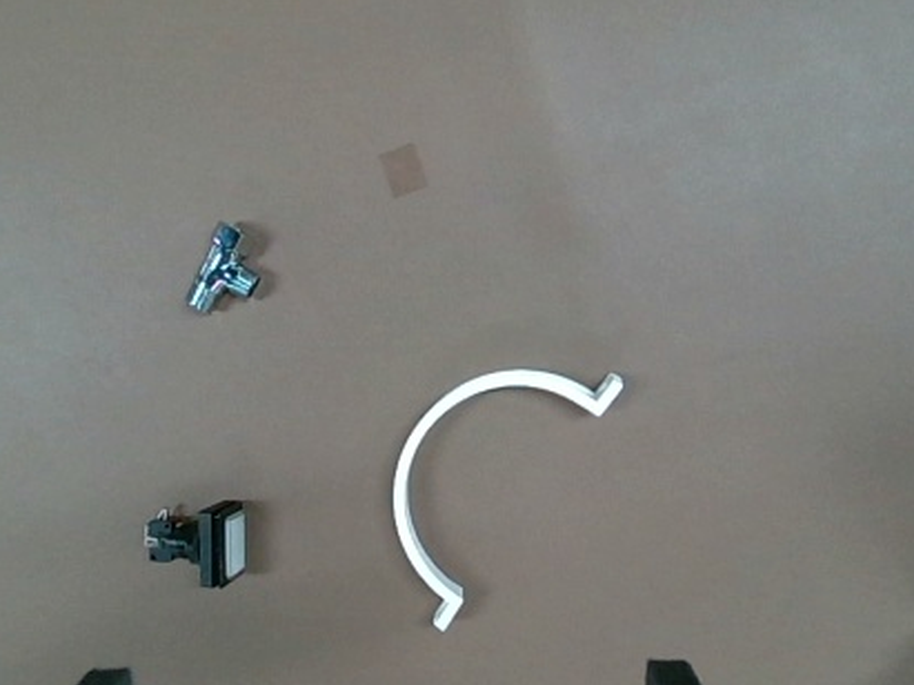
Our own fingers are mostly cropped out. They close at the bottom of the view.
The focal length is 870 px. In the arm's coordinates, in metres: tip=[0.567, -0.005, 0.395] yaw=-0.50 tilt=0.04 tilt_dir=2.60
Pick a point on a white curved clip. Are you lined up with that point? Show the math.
White curved clip: at (599, 401)
Spot straight below the gripper: (460, 401)
Offset right in the picture ~ 0.086 m
Offset up in the picture ~ 0.000 m
Picture right, in the arm's axes = (cos(yaw), sin(yaw)) = (cos(-0.50), sin(-0.50)) = (0.878, -0.479)
Picture up, in the arm's axes = (-sin(yaw), cos(yaw)) = (0.479, 0.878)
Move = offset right * picture right + offset up * picture up = 0.086 * (0.878, -0.479) + 0.000 * (0.479, 0.878) = (0.076, -0.041) m
Goal = tip + move = (0.567, -0.005) + (0.076, -0.041) = (0.643, -0.046) m
Length of the move = sqrt(0.076**2 + (-0.041)**2) = 0.086 m
Lined up (within 0.02 m)? 0.086 >= 0.02, so no
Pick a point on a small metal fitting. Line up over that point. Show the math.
Small metal fitting: at (223, 274)
Spot straight below the gripper: (460, 401)
Offset right in the picture ~ -0.148 m
Offset up in the picture ~ 0.084 m
Picture right, in the arm's axes = (cos(yaw), sin(yaw)) = (cos(-0.50), sin(-0.50)) = (0.878, -0.479)
Picture up, in the arm's axes = (-sin(yaw), cos(yaw)) = (0.479, 0.878)
Move = offset right * picture right + offset up * picture up = -0.148 * (0.878, -0.479) + 0.084 * (0.479, 0.878) = (-0.090, 0.145) m
Goal = tip + move = (0.567, -0.005) + (-0.090, 0.145) = (0.477, 0.140) m
Length of the move = sqrt((-0.090)**2 + 0.145**2) = 0.171 m
Already lined up (within 0.02 m)? 0.171 >= 0.02, so no
